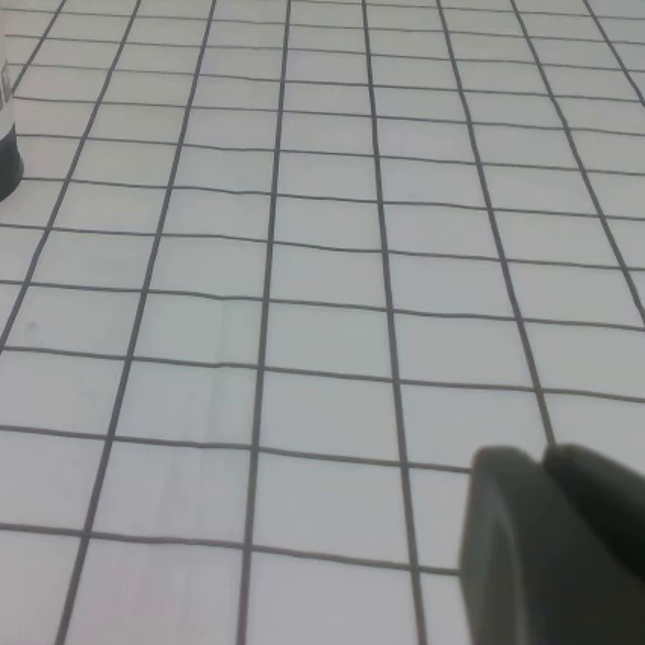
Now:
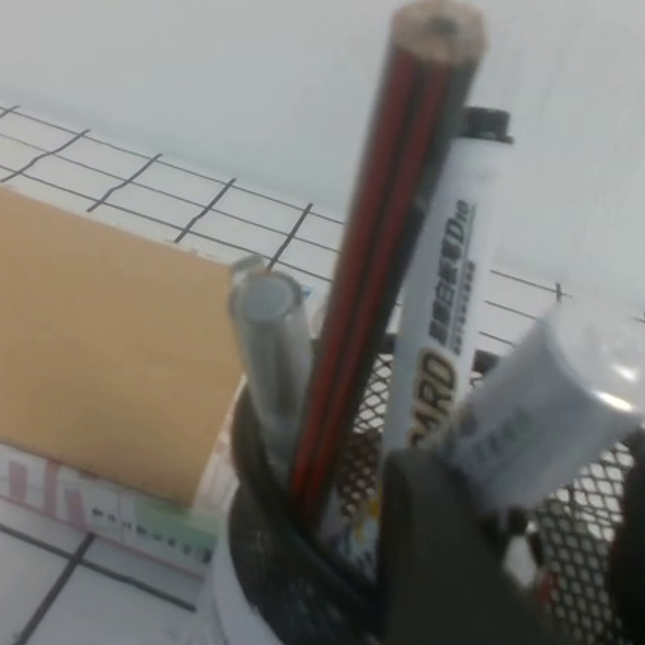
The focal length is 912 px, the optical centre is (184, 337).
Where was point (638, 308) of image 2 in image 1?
out of view
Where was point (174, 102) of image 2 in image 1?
out of view
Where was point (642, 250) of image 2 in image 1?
out of view
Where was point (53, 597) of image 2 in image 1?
out of view
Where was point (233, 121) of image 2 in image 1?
out of view
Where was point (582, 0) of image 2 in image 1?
out of view
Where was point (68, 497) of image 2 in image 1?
out of view
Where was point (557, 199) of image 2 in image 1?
out of view
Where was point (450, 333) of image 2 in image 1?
out of view
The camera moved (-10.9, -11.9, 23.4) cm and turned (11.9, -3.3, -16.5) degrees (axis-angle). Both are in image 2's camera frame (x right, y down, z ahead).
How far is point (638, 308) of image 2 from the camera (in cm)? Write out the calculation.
Match in image 1: out of view, so can't triangulate
Depth ≈ 50.7 cm
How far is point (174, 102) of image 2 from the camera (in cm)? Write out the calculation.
Match in image 1: out of view, so can't triangulate
Depth ≈ 55.0 cm
